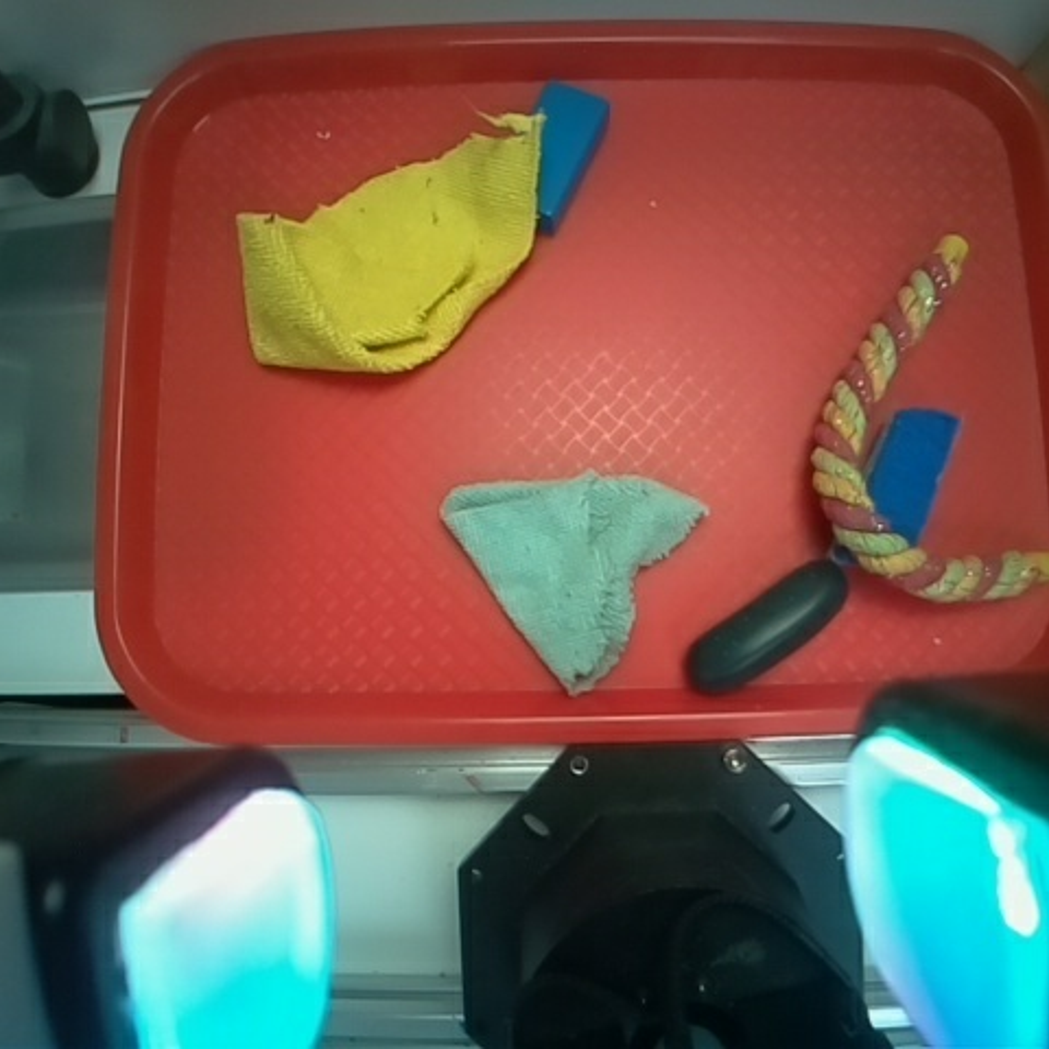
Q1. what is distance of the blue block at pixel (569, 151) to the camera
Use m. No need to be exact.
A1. 0.29 metres

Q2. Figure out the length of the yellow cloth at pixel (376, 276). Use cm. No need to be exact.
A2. 13 centimetres

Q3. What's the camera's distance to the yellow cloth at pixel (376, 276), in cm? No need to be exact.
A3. 29 centimetres

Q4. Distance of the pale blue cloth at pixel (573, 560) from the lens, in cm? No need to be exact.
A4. 28 centimetres

